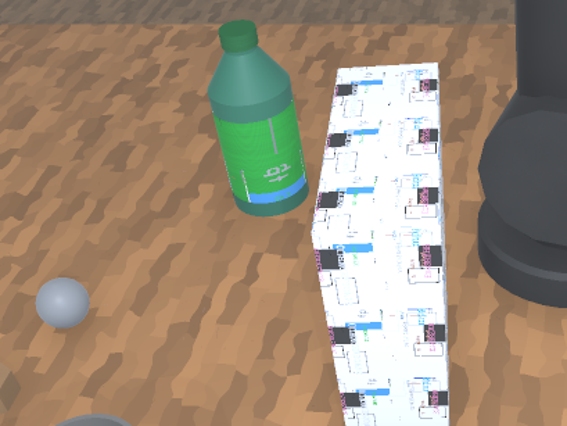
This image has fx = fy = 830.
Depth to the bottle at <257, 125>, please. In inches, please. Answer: 27.2 inches
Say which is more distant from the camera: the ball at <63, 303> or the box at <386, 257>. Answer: The ball
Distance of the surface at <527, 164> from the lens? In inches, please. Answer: 21.7 inches
